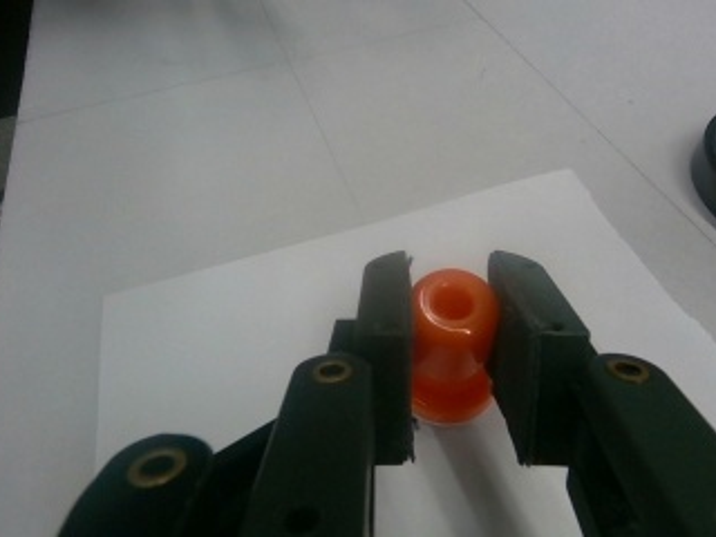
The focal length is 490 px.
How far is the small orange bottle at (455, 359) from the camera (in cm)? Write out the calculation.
True span ≈ 3.1 cm
Endpoints: (455, 269), (455, 424)
Span in pixels = 424 - 269 = 155 px
Distance from the camera = focal length · true span / span in pixels = 490 · 3.1 / 155 = 9.8 cm
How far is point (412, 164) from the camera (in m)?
0.166
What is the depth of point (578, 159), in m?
0.165
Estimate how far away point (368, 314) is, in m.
0.077
